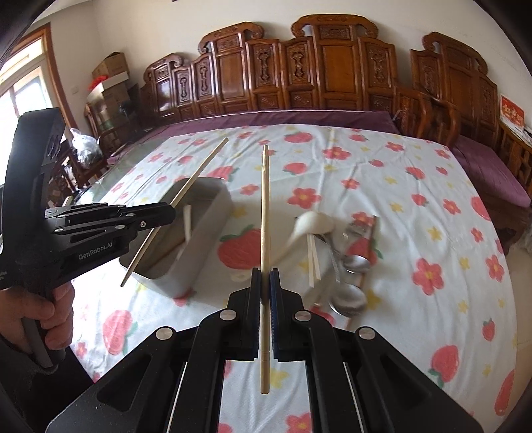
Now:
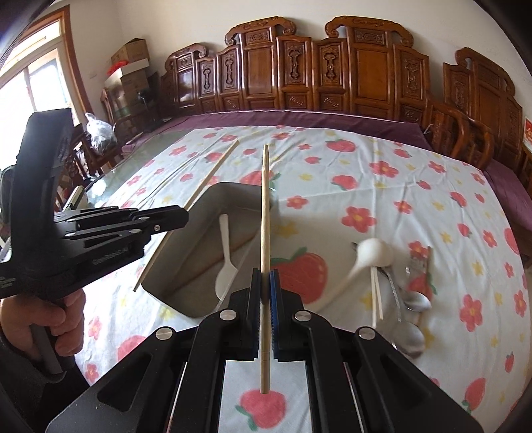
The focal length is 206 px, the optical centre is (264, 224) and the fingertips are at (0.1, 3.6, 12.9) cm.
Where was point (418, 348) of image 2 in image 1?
[354, 304]
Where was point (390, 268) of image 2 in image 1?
[329, 235]
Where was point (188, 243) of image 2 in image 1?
[158, 230]
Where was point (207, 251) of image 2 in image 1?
[173, 236]
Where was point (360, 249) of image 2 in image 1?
[298, 221]
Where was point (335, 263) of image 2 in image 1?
[278, 235]
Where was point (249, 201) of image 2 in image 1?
[209, 192]
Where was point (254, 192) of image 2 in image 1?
[213, 184]
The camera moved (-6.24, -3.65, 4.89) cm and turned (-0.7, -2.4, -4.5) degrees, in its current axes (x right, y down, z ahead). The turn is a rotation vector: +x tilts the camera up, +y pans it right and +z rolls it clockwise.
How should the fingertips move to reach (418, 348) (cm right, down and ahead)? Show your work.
Same point in image 1: (354, 304)
Lens distortion: too large to triangulate
Depth ≈ 15.2 cm
Right of the camera ≈ 17.6 cm
Down from the camera ≈ 14.2 cm
Offset = (right, down, depth) − fingertips = (17.6, 14.2, 15.2) − (0.1, 3.6, 12.9) = (17.5, 10.6, 2.3) cm
Is that point where the fingertips would close? no
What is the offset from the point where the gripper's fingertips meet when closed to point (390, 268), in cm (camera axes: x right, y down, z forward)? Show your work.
Same point in image 1: (329, 235)
Lens distortion: too large to triangulate
Depth ≈ 22.7 cm
Right of the camera ≈ 16.4 cm
Down from the camera ≈ 5.7 cm
Offset = (right, down, depth) − fingertips = (16.4, 5.7, 22.7) − (0.1, 3.6, 12.9) = (16.3, 2.1, 9.8) cm
Is that point where the fingertips would close? no
